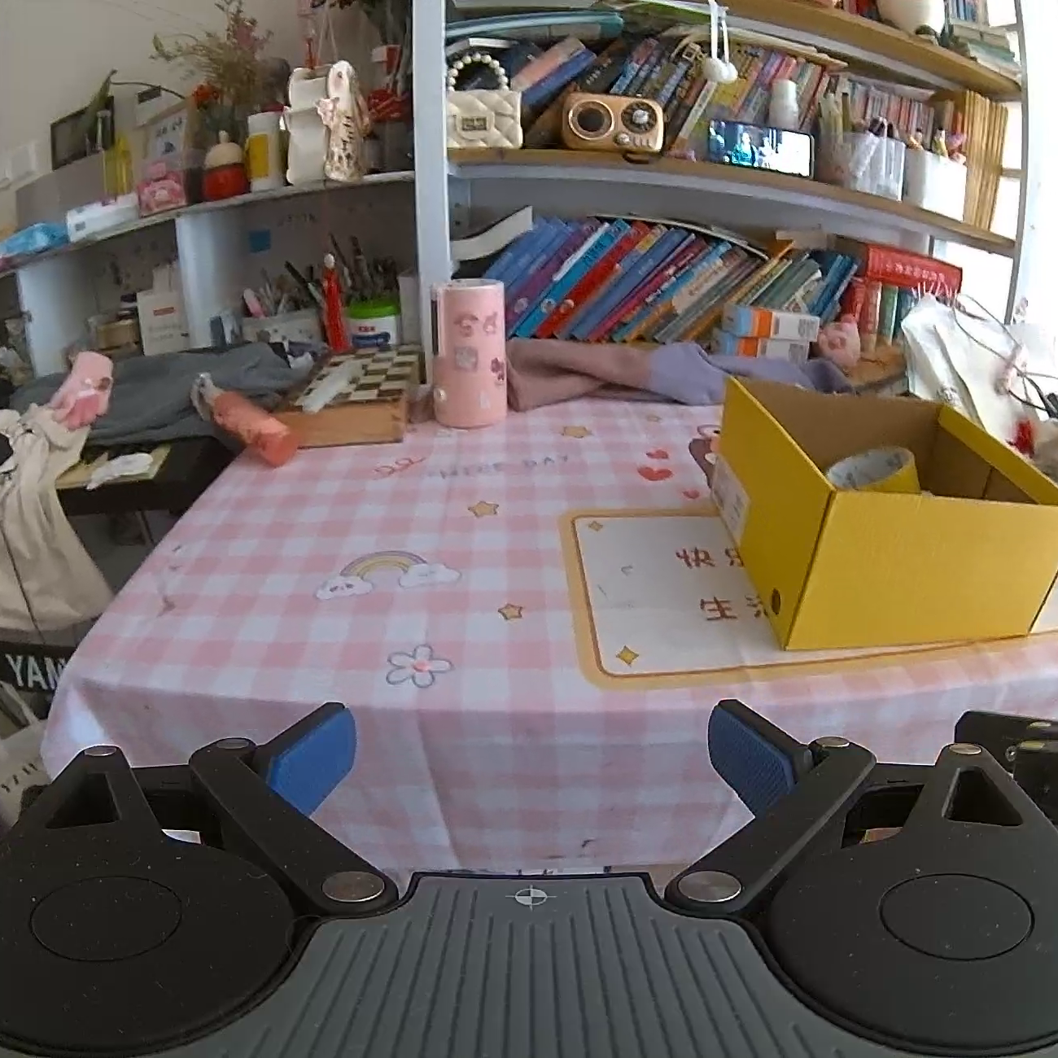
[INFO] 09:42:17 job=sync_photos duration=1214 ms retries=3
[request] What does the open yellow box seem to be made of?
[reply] Cardboard
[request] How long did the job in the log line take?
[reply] The job took 1214 ms.
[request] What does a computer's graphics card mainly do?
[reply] It processes and produces the images shown on the screen.
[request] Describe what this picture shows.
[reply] A two-fingered gripper faces a table with a pink checked cloth, with an open box on it and cluttered shelves of books and other items behind.
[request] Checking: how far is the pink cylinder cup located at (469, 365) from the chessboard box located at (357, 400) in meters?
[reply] 0.127 m.
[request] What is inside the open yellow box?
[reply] A roll of tape
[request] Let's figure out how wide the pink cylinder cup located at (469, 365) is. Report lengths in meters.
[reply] 0.080 m.
